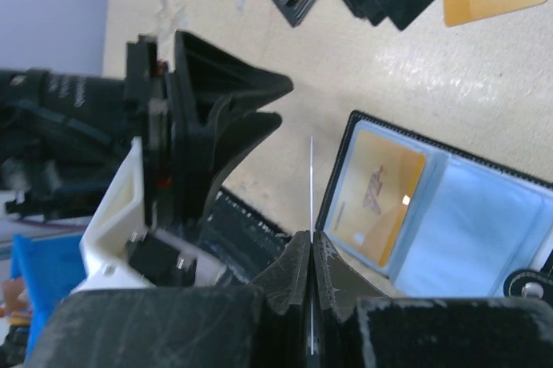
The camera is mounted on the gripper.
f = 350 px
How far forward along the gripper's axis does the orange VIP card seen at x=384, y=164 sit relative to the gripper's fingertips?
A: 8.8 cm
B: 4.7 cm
A: 8.8 cm

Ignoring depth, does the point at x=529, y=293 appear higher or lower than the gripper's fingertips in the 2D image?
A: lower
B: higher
A: lower

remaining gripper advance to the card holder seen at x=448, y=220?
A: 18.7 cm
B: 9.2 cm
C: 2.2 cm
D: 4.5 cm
D: 4.5 cm

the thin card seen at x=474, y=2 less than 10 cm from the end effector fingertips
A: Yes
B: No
B: No

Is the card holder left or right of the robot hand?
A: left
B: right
B: right

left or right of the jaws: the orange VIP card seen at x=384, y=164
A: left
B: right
B: right

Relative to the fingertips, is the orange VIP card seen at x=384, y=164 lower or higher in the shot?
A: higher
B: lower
A: higher

